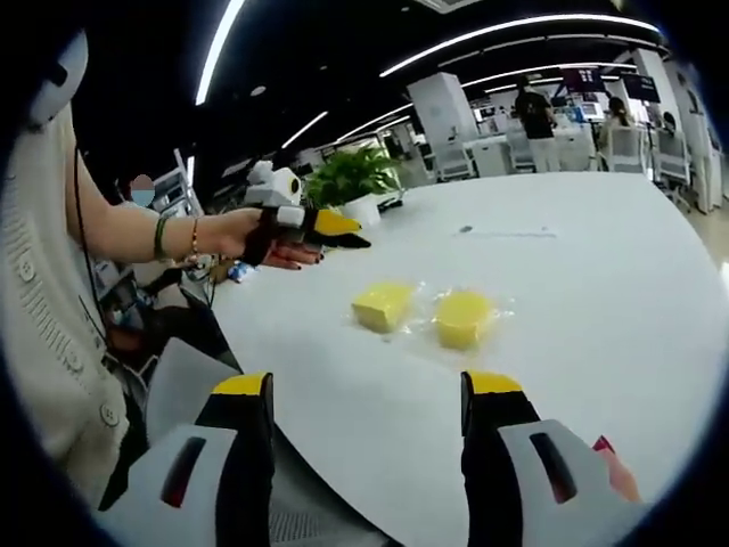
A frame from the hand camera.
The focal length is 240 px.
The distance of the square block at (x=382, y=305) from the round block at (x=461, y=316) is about 0.136m.
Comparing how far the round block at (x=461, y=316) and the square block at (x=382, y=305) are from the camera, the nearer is the round block.
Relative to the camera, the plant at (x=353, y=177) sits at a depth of 0.833m.
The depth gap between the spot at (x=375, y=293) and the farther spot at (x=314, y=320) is 0.077m.
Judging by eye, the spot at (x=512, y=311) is 0.302m from the camera.
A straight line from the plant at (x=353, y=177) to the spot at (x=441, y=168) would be 2.857m long.
